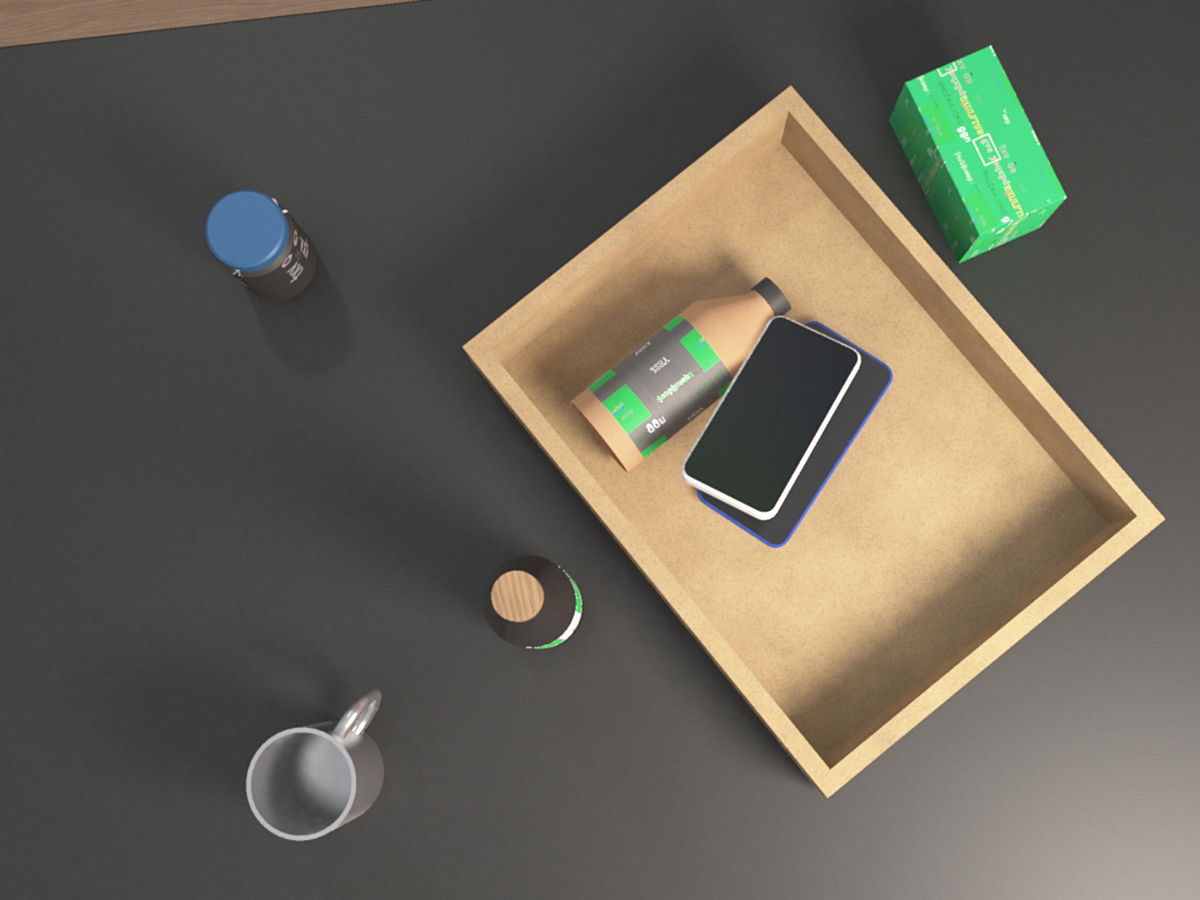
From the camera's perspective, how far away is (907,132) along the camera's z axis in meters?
1.19

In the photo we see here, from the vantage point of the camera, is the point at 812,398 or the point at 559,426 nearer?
the point at 812,398

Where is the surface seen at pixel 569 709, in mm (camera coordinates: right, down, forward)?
(-22, 189, 1180)

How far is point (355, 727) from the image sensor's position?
1.15m

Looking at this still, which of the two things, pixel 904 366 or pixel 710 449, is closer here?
pixel 710 449

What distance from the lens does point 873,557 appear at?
1.18 metres

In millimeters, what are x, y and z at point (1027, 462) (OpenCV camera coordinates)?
(314, 9, 1188)

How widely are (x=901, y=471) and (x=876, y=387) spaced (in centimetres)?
6.5

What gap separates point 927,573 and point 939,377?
146mm

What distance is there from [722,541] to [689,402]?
11.3 centimetres

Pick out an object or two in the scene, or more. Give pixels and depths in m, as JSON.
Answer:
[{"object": "box", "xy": [975, 154], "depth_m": 1.137}, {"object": "jar", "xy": [260, 244], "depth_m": 1.127}]

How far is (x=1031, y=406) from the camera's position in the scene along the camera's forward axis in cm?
114.3

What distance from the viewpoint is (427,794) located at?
1.18m

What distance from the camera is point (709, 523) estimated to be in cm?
119.0

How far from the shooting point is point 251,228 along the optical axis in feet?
3.70

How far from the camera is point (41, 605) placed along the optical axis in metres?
1.20

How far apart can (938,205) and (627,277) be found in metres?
0.24
